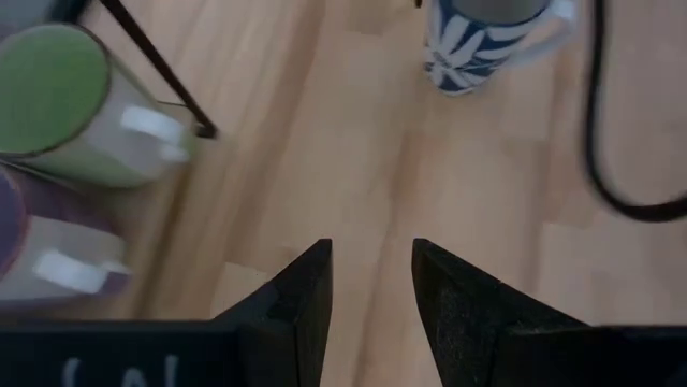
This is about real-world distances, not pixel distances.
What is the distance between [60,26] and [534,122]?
0.39 metres

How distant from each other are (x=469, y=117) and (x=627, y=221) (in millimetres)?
173

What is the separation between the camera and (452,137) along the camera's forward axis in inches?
13.53

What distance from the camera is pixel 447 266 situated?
0.08m

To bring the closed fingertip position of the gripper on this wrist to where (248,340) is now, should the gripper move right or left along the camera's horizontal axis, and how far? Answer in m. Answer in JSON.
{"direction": "left", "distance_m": 0.021}

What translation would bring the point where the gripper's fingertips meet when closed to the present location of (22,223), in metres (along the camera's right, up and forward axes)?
(-0.174, 0.006, 0.065)

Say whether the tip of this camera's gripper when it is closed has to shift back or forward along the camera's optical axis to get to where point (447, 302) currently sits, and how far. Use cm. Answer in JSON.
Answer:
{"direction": "back", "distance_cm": 3.1}

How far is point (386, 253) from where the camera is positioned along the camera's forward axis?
1.030 feet

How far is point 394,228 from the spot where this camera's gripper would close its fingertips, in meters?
0.21

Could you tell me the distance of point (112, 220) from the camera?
0.28 m

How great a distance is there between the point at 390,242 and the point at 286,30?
0.839ft

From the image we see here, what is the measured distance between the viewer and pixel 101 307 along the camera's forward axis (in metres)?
0.26

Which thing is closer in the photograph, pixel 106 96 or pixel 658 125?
pixel 106 96

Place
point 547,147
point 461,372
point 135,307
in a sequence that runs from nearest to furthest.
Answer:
point 461,372 < point 135,307 < point 547,147

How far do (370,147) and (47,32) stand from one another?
9.77 inches

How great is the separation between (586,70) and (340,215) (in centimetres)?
30.0

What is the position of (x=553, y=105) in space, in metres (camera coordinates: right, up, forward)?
(0.211, 0.093, 0.351)

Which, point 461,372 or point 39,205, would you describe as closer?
point 461,372

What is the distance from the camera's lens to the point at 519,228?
31.8 cm

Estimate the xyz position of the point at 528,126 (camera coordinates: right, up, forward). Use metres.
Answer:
(0.183, 0.071, 0.345)

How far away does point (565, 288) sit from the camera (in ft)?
0.99

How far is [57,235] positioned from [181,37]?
272mm

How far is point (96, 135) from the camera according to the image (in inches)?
7.73

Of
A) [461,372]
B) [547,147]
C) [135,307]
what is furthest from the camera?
[547,147]

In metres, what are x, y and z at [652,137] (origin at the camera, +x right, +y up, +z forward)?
(0.302, 0.060, 0.340)

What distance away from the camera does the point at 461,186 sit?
33.0 centimetres
